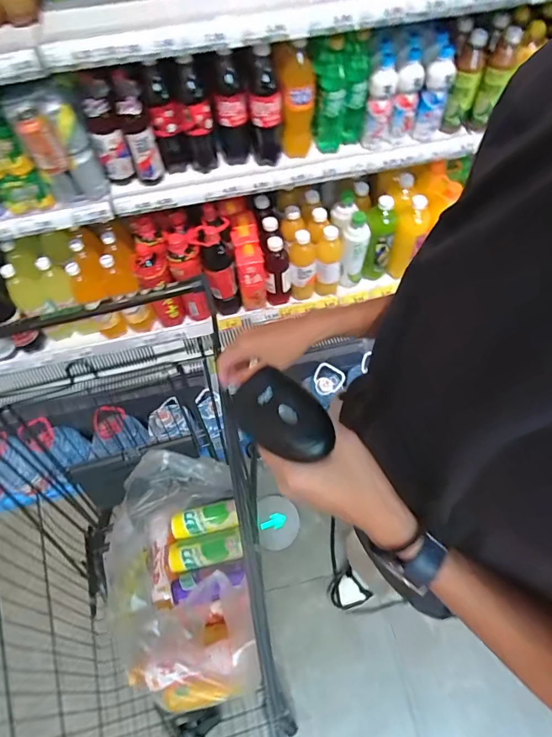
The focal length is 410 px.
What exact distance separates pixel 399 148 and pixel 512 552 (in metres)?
1.01

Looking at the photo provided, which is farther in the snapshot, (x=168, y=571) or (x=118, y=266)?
(x=118, y=266)

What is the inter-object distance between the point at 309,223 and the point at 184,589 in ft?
3.23

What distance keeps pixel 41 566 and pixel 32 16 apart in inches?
39.56

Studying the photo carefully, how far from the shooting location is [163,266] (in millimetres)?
1113

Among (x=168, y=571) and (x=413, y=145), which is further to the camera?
(x=413, y=145)

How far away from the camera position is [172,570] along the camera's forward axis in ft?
2.95

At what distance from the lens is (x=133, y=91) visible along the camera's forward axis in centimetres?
90.6

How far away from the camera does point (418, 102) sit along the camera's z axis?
0.95 m

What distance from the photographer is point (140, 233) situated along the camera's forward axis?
1142mm

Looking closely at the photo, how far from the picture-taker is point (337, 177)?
1074 millimetres

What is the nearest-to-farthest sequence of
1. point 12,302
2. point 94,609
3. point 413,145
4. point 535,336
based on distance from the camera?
point 535,336
point 94,609
point 413,145
point 12,302

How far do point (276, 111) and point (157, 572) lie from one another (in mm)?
1048

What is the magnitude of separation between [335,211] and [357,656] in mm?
1318

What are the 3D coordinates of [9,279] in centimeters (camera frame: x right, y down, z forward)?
(-70.7, -23.7, 109.5)

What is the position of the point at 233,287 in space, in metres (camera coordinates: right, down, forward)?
(-0.127, -0.244, 1.245)

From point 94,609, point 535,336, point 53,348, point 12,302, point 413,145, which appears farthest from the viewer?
point 53,348

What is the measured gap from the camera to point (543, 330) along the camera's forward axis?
233mm

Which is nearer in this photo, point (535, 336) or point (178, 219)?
point (535, 336)

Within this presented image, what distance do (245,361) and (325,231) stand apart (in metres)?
0.71

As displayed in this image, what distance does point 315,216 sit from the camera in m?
1.20

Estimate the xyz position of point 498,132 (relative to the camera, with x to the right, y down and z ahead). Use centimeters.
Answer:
(15.0, -15.9, 27.8)

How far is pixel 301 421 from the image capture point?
0.34 m
